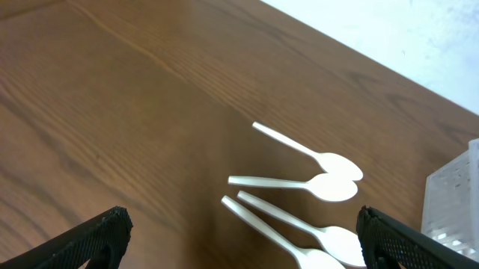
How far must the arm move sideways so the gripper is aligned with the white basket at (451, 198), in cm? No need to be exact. right: 26
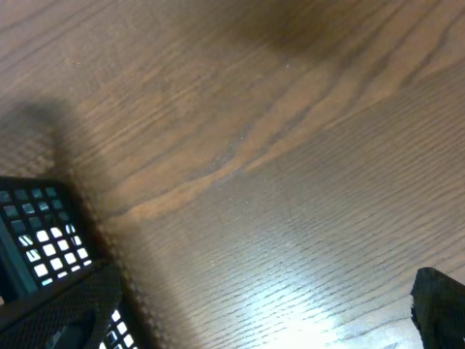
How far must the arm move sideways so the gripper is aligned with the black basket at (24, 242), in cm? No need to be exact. left: 17
